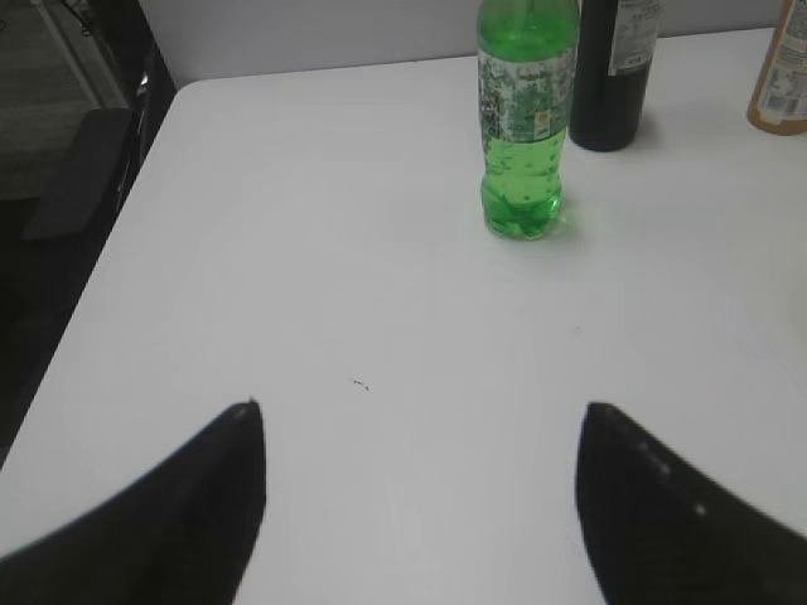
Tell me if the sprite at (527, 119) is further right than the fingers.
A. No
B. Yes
B
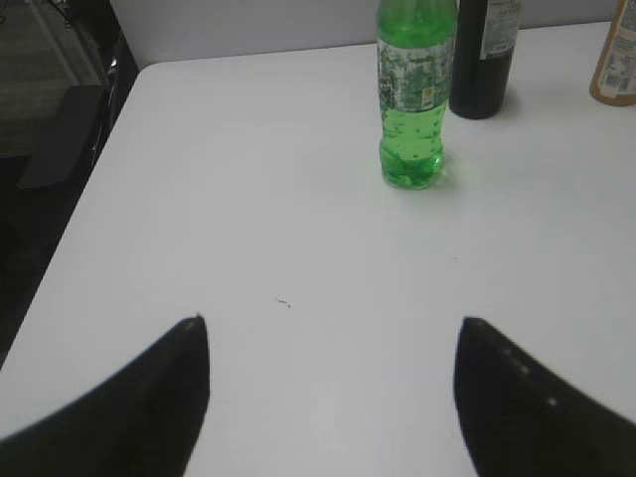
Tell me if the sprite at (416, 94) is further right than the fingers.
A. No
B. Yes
B
